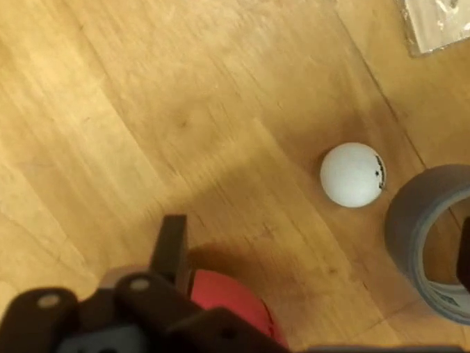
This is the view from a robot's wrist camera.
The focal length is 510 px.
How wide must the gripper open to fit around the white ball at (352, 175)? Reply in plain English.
Best guess: 4.0 centimetres.
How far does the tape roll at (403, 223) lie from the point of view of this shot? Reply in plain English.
Around 31.0 centimetres.
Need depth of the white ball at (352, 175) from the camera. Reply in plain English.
Approximately 30.6 centimetres.
